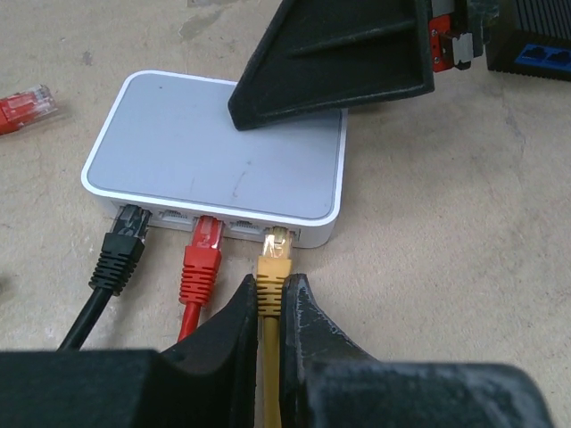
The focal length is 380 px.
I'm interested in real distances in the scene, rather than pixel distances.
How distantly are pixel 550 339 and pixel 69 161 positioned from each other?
0.746 feet

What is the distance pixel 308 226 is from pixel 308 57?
63 millimetres

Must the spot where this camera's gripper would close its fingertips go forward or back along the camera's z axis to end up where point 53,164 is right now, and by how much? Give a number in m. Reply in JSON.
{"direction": "forward", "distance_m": 0.033}

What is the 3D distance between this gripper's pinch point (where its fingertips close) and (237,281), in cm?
2.1

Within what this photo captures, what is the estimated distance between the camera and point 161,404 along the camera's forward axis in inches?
1.42

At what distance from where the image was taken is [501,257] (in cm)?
17.0

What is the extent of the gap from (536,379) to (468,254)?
0.182 ft

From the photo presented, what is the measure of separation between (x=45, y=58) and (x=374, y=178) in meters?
0.19

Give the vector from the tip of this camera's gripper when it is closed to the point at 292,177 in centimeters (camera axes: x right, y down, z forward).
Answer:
(0.6, -4.0, 0.4)

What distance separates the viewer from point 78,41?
218mm

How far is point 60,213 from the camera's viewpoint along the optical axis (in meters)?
0.17

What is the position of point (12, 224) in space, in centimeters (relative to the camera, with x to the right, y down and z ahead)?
(-11.7, 0.4, 16.8)

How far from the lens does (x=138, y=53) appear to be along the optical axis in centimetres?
21.6

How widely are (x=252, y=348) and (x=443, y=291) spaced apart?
0.368ft

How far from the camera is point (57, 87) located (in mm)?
202

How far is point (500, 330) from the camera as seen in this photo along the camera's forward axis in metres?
0.15

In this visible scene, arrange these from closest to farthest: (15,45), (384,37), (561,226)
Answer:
(384,37) → (561,226) → (15,45)

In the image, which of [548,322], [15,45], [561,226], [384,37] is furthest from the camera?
[15,45]

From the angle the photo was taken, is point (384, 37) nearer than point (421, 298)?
Yes

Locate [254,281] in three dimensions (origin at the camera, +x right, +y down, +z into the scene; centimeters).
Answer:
(-1.0, 2.3, 13.2)

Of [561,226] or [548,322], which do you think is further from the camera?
[561,226]

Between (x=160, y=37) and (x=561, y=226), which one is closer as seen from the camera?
(x=561, y=226)

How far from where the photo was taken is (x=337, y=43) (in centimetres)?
13.6

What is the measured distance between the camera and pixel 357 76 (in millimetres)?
142

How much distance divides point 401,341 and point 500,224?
0.08 m

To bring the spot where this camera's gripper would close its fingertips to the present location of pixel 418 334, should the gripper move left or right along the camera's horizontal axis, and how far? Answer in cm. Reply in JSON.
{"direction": "right", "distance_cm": 5.7}

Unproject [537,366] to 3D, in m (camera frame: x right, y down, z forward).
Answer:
(0.102, 0.062, 0.149)
